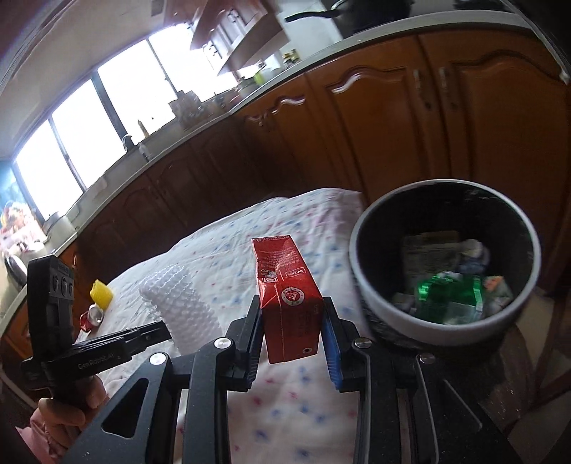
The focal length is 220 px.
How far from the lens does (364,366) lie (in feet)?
0.232

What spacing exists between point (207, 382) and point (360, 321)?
6.04 inches

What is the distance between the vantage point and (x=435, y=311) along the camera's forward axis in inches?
6.57

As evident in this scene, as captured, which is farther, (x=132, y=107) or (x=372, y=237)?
(x=132, y=107)

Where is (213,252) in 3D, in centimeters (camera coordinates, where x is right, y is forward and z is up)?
(-14.3, 39.4, -1.4)

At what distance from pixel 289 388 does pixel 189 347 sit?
9.0cm

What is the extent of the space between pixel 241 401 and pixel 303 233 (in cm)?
22.7

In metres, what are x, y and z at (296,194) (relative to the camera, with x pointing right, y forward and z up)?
(0.041, 1.408, 0.329)

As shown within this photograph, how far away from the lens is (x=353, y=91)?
54.9 centimetres

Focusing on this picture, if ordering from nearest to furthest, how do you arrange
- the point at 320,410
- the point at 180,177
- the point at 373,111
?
the point at 320,410 < the point at 373,111 < the point at 180,177

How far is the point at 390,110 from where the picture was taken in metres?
0.500

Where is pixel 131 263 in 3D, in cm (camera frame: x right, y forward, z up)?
(-116.1, 130.3, -13.4)

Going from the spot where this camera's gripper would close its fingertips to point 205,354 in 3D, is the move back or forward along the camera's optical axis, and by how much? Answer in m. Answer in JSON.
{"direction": "back", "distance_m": 0.058}

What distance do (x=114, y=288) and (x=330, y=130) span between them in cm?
97.0

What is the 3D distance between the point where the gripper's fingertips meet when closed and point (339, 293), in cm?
9.0

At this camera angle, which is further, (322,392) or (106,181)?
(106,181)

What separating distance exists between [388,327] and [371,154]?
27.12 inches

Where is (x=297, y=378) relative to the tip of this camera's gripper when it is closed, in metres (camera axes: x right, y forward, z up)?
(0.005, 0.029, -0.075)

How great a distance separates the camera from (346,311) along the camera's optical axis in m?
0.188

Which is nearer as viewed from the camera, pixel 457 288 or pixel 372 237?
pixel 457 288

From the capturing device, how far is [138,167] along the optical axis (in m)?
1.489

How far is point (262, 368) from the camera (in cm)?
17.9

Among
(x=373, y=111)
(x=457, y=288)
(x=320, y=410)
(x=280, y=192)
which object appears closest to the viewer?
(x=320, y=410)

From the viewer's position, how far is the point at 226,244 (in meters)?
0.392

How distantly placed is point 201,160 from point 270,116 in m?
0.627

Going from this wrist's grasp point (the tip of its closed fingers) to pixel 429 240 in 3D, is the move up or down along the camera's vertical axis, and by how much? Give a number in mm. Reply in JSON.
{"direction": "up", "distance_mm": 43}

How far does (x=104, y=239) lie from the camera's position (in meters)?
1.145
